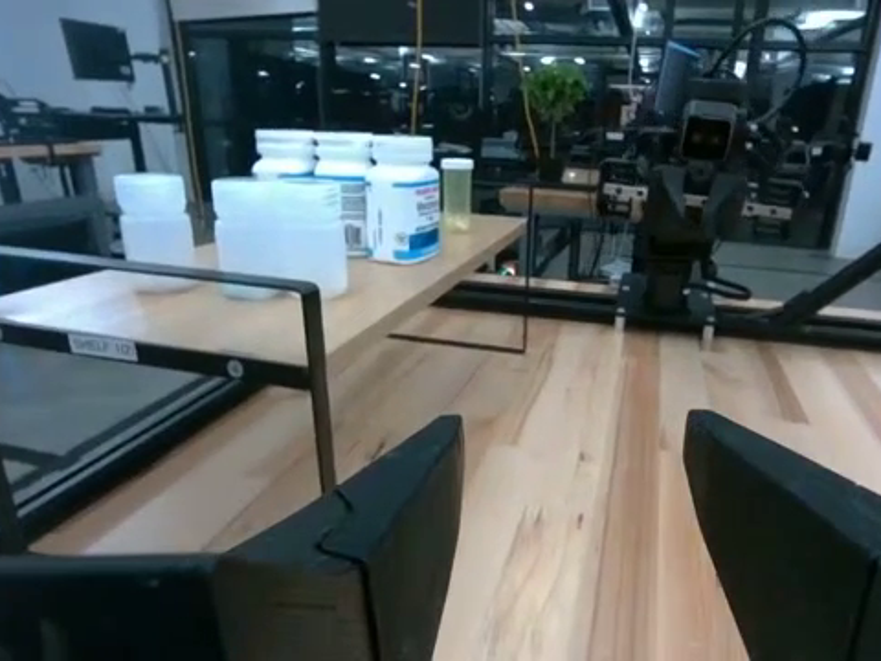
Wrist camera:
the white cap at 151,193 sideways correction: left 20.3 cm
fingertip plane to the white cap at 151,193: 21.8 cm
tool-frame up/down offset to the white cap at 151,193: up 2.1 cm
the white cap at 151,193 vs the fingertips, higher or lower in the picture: higher
